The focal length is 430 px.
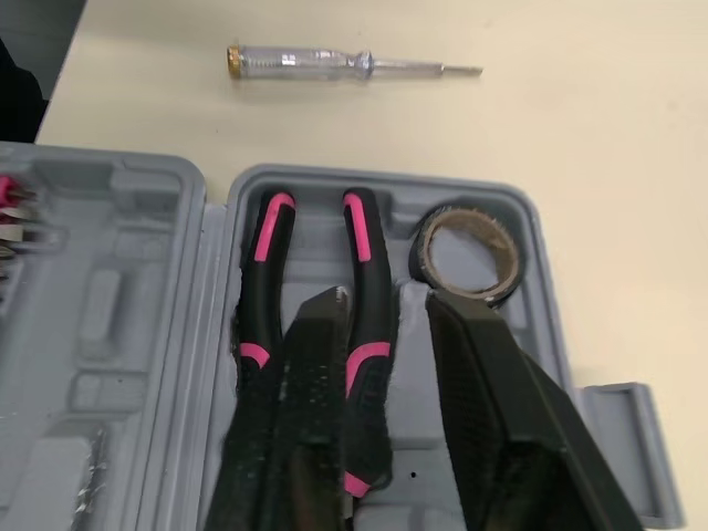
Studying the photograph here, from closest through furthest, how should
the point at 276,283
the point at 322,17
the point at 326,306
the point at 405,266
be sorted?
the point at 326,306 < the point at 276,283 < the point at 405,266 < the point at 322,17

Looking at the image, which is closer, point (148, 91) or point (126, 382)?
point (126, 382)

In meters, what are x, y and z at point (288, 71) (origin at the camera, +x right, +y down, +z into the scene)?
(-0.031, -0.093, 0.203)

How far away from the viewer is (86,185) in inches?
6.25

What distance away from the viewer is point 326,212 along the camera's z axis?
0.175 meters

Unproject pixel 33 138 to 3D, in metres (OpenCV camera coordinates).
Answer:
(-0.138, -0.056, 0.184)

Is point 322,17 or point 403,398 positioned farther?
point 322,17

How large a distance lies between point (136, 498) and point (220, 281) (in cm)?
6.5

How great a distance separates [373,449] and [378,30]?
20.6 cm

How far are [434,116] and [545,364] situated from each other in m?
0.126

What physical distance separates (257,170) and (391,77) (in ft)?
0.324

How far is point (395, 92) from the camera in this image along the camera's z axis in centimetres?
21.2

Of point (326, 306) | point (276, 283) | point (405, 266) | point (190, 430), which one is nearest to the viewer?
point (326, 306)

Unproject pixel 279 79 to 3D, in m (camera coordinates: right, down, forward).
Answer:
(-0.036, -0.091, 0.206)

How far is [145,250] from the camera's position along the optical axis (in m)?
0.159

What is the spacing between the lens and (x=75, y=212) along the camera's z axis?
0.161 m

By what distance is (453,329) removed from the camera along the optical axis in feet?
0.259

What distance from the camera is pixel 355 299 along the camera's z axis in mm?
151

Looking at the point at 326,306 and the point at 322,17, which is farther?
the point at 322,17

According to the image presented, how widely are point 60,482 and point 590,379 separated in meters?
0.180

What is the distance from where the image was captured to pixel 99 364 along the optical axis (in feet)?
0.458

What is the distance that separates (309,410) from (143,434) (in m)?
0.086

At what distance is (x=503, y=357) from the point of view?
6.7 centimetres
